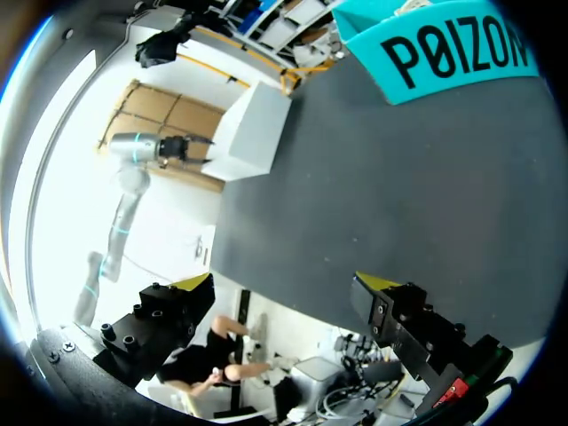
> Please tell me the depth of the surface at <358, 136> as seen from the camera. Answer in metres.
0.324 metres
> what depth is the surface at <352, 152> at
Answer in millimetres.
327 millimetres
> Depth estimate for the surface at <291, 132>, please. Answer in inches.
20.6 inches
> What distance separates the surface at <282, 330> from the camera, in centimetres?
127.2 centimetres
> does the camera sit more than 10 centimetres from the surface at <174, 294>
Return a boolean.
false
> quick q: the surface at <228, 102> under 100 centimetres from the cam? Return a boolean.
false
